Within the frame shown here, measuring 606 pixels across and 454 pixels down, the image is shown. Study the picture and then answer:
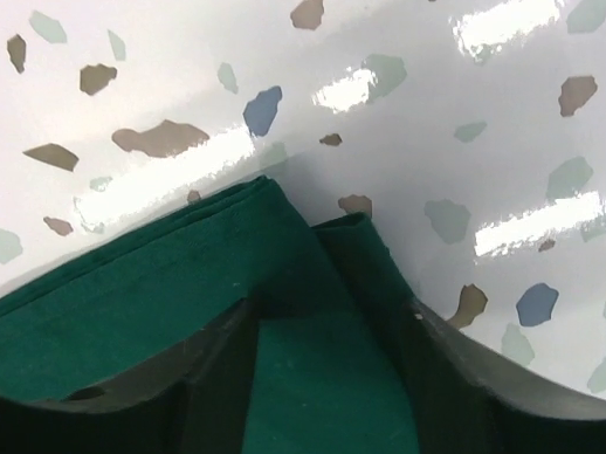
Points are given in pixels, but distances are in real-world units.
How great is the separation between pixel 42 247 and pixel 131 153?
5.2 cm

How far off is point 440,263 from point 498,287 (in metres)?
0.020

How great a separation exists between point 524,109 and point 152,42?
10.6 centimetres

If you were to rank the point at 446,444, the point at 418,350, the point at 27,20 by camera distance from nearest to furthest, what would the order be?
the point at 446,444 → the point at 418,350 → the point at 27,20

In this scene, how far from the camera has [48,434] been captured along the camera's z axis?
0.046 m

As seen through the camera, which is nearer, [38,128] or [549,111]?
[549,111]

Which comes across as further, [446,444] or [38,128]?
[38,128]

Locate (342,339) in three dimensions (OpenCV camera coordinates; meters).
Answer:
(0.013, 0.038, 0.151)

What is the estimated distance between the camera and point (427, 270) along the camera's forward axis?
0.470ft

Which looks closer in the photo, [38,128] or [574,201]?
[574,201]

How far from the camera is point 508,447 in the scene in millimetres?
58

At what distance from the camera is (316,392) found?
0.160 meters

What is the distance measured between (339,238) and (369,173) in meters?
0.021

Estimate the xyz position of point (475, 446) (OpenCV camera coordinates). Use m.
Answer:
(0.028, 0.036, 0.072)

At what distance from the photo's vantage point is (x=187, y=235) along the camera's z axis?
151 mm

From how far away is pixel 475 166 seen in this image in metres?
0.130

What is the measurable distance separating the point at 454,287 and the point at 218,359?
0.265 ft

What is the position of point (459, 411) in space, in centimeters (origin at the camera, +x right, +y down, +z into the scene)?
(2.9, 3.4, 8.1)

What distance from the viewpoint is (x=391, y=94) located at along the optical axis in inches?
5.06

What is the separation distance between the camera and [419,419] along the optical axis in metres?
0.119

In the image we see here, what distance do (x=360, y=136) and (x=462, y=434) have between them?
8.5 cm

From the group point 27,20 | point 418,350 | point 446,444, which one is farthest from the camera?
point 27,20

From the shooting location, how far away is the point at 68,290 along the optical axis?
16.8 cm
